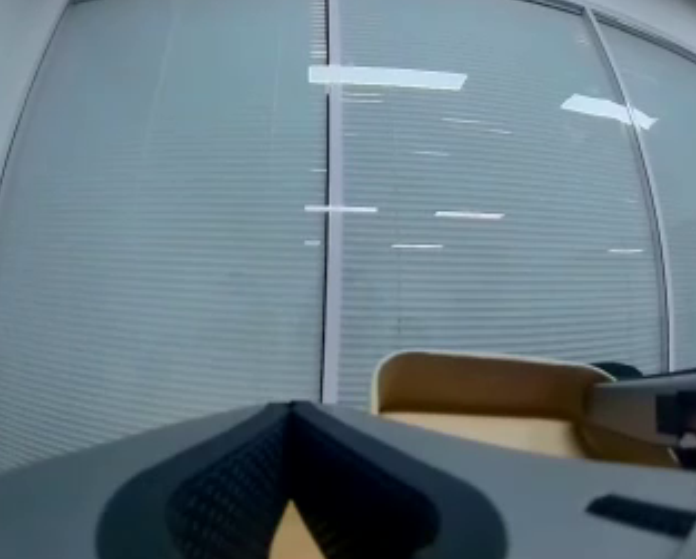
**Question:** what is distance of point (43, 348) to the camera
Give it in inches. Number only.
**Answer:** 24.7

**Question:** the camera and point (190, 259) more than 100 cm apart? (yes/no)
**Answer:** no

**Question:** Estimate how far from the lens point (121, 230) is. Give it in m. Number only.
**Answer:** 0.689

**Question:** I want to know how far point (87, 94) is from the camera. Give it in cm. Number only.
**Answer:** 70.3

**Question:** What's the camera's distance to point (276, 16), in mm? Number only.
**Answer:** 809

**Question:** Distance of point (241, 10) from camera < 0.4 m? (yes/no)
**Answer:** no

